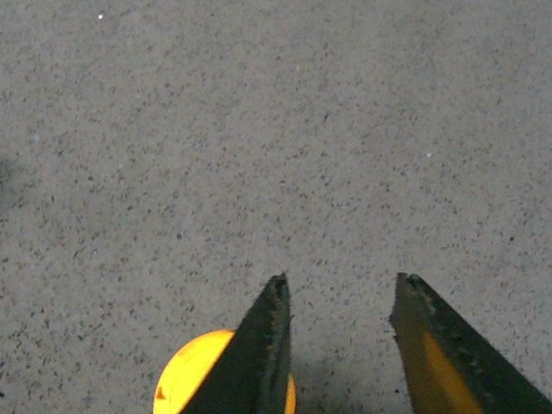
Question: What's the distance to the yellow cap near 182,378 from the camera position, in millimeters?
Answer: 144 mm

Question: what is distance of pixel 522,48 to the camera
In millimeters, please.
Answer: 344 mm

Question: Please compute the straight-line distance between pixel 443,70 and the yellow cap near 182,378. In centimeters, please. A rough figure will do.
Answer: 27 cm

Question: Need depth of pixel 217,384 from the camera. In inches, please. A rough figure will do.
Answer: 3 in

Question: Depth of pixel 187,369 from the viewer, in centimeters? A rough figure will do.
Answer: 15 cm

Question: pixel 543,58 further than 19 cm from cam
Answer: yes

